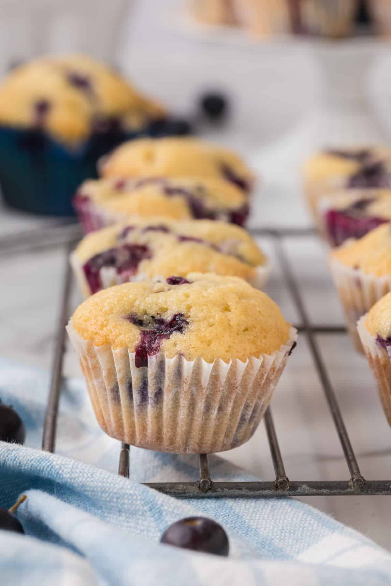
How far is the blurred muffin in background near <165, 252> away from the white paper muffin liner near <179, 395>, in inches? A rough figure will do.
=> Looks like 3 in.
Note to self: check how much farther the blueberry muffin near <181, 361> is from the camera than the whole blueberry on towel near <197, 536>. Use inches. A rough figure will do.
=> The gap is 2 in.
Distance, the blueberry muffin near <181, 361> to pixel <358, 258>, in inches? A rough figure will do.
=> It's about 5 in.
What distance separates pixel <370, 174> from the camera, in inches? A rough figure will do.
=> About 22 in.
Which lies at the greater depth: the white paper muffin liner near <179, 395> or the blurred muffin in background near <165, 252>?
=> The blurred muffin in background is deeper.
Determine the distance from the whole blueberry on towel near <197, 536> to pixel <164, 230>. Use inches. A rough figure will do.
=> 7 in or so.
